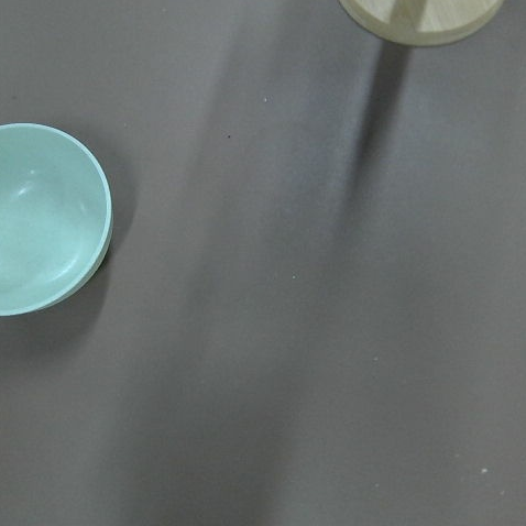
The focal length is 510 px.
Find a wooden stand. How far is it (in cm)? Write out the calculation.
Location: (423, 14)
Opposite edges: (355, 22), (488, 22)
Apparent span = 488 - 355 = 133 px
Actual span ≈ 10.8 cm
Depth = focal length · actual span / apparent span = 510 · 10.8 / 133 = 41.4 cm
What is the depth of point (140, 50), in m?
0.432
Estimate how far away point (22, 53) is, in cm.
43.6
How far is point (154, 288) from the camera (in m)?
0.384
